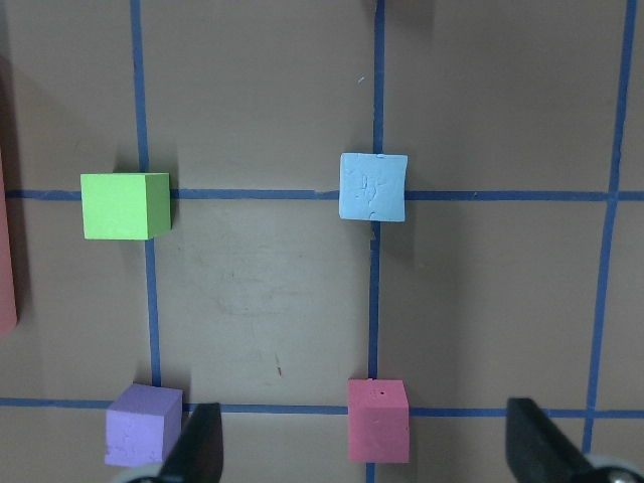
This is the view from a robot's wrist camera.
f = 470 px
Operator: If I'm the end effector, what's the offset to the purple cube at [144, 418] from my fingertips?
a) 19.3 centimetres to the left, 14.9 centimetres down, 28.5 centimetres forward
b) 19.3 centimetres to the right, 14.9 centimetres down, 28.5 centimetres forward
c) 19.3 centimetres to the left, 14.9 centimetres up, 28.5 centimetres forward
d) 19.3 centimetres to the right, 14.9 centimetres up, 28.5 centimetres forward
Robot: a) 19.3 centimetres to the left, 14.9 centimetres down, 28.5 centimetres forward
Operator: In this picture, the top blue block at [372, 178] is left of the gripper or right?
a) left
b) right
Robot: b) right
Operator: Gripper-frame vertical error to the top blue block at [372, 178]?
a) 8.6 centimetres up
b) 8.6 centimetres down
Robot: a) 8.6 centimetres up
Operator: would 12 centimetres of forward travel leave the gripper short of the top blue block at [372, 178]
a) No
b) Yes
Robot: b) Yes
